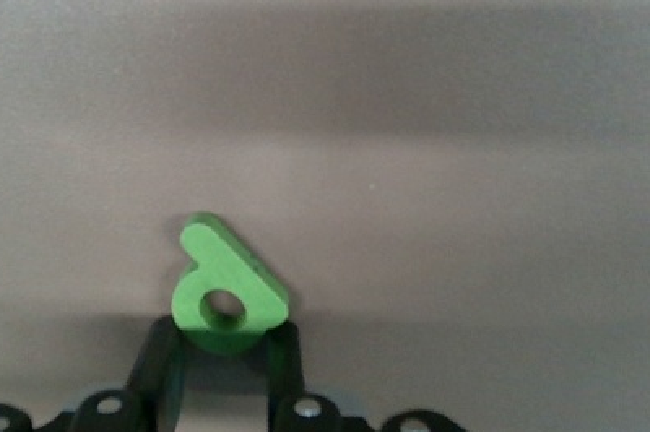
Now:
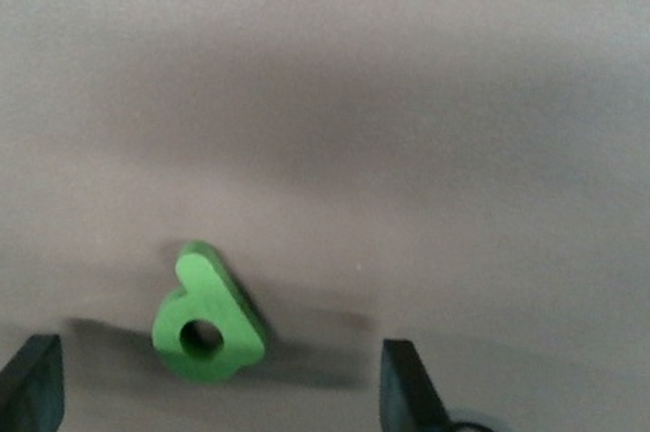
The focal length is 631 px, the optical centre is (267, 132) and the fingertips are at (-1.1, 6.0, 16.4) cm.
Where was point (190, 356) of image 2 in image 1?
[215, 327]
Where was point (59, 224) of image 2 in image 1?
[64, 212]
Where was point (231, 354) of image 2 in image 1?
[255, 318]
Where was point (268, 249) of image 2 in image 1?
[275, 208]
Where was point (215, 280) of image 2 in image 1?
[223, 248]
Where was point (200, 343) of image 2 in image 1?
[222, 312]
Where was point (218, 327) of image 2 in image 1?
[236, 293]
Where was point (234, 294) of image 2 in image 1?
[247, 259]
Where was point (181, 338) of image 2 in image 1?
[201, 311]
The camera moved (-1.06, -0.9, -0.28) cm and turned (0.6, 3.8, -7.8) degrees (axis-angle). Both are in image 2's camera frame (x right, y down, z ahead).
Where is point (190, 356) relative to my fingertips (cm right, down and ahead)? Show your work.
Same point in image 1: (215, 327)
Lens distortion: small
Without the rotation = (215, 327) rotated by (-0.6, -3.8, 7.8) degrees = (146, 324)
Parallax in x = 146 − 190 = -44 px
Pixels from centre = 146 − 267 = -121 px
Depth = (focal length × move right − pixels from centre × move ahead) ÷ parallax = (631 × (-1.06) − (-121) × (-0.28)) ÷ (-44) = (-668.86 − 33.88) ÷ (-44) = -702.74 ÷ (-44) = 16.0 cm
Right of the camera = (x − centre x) × depth ÷ focal length = (190 − 267) × 16.0 ÷ 631 = -2.0 cm
Down from the camera = (y − centre y) × depth ÷ focal length = (356 − 132) × 16.0 ÷ 631 = 5.7 cm
From the fingertips = (right, down, depth) − fingertips = (-2.0, 5.7, 16.0) − (-1.1, 6.0, 16.4) = (-0.9, -0.3, -0.4) cm
Between the fingers? yes
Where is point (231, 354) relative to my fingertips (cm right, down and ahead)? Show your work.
Same point in image 1: (255, 318)
Lens distortion: small
Without the rotation = (255, 318) rotated by (-0.6, -3.8, 7.8) degrees = (187, 320)
Parallax in x = 187 − 231 = -44 px
Pixels from centre = 187 − 267 = -80 px
Depth = (focal length × move right − pixels from centre × move ahead) ÷ parallax = (631 × (-1.06) − (-80) × (-0.28)) ÷ (-44) = (-668.86 − 22.4) ÷ (-44) = -691.26 ÷ (-44) = 15.7 cm
Right of the camera = (x − centre x) × depth ÷ focal length = (231 − 267) × 15.7 ÷ 631 = -0.9 cm
Down from the camera = (y − centre y) × depth ÷ focal length = (354 − 132) × 15.7 ÷ 631 = 5.5 cm
From the fingertips = (right, down, depth) − fingertips = (-0.9, 5.5, 15.7) − (-1.1, 6.0, 16.4) = (0.2, -0.5, -0.7) cm
Between the fingers? yes
